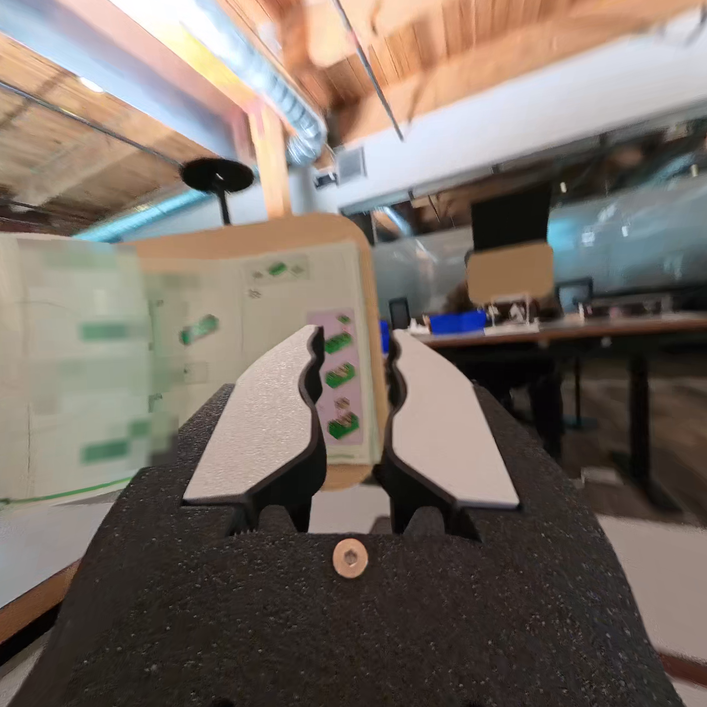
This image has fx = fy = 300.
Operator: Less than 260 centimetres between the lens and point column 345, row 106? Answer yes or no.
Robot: No
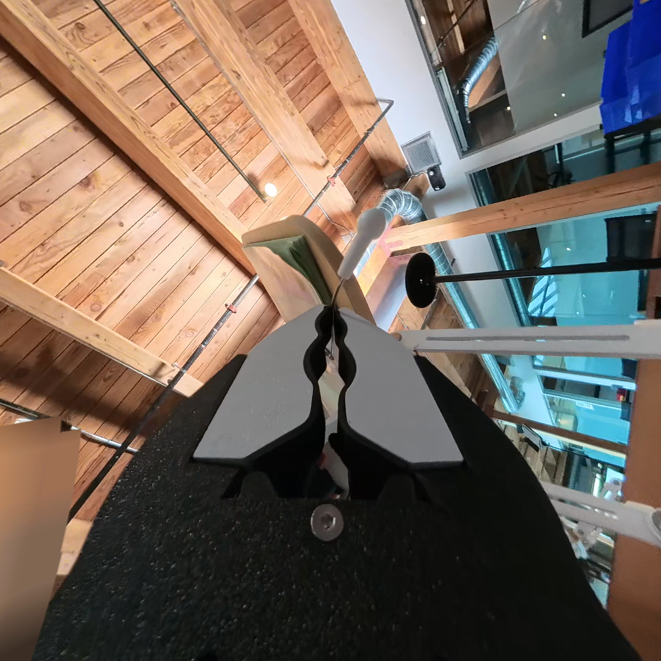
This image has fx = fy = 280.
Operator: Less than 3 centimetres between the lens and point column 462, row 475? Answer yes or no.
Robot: No
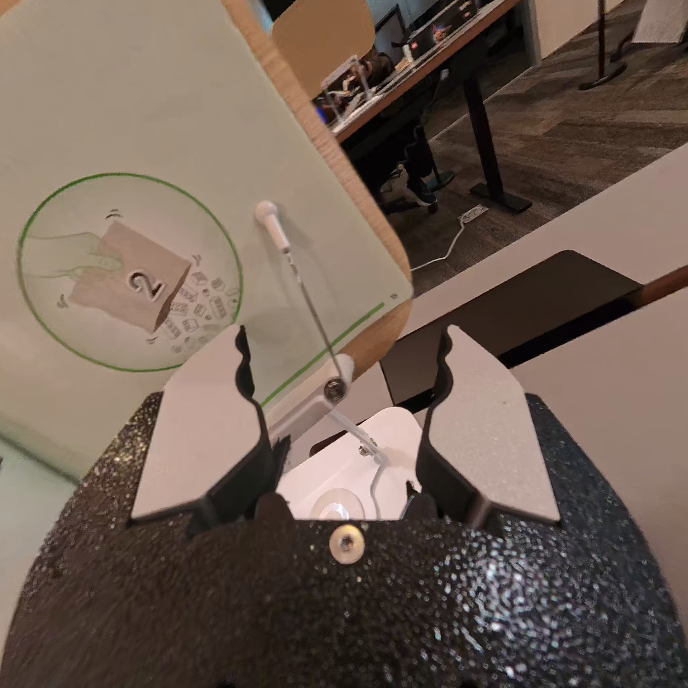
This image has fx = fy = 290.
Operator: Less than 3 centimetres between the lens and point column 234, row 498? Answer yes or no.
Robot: No
